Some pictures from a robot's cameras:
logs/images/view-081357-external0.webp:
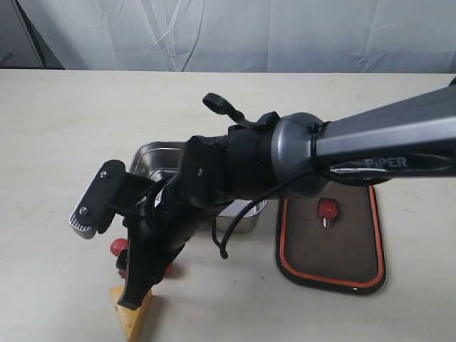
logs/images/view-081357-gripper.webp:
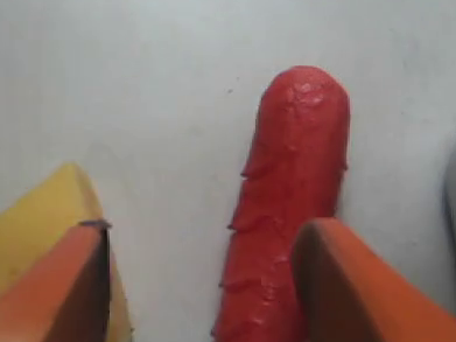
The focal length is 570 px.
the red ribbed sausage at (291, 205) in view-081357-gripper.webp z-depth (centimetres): 15.8
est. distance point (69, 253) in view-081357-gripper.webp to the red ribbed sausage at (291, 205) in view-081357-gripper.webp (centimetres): 7.3
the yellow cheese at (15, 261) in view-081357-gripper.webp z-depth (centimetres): 14.8
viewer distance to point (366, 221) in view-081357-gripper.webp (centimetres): 18.8
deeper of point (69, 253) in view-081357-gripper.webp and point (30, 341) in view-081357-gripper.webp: point (69, 253) in view-081357-gripper.webp
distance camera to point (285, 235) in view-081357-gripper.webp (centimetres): 15.7
